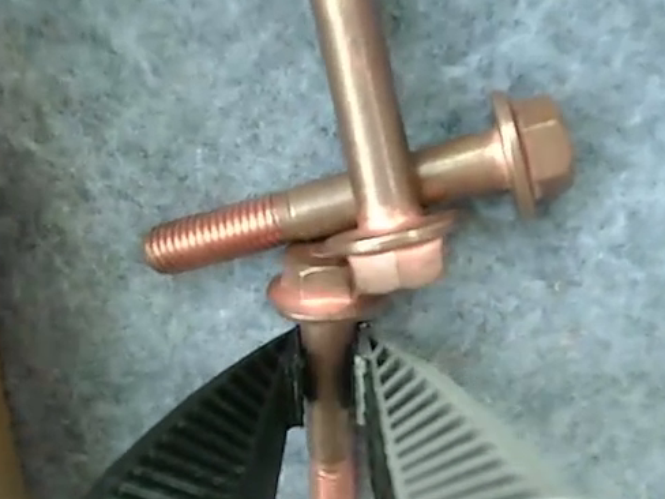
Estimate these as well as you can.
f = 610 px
Q: How far back from the lens is the spot at pixel x=498, y=495? Measure in meters. Just the number.
A: 0.081
Q: Estimate the distance from the camera to the bolt at x=331, y=494. Measure in meters. Just the number.
A: 0.127
Q: Give the depth of the spot at pixel x=461, y=488 relative to the camera. Measure in meters. Just the number.
A: 0.083
Q: how far is the spot at pixel x=632, y=250 from the bolt at x=331, y=494 in real life
Measure in meters. Just the number.
A: 0.076
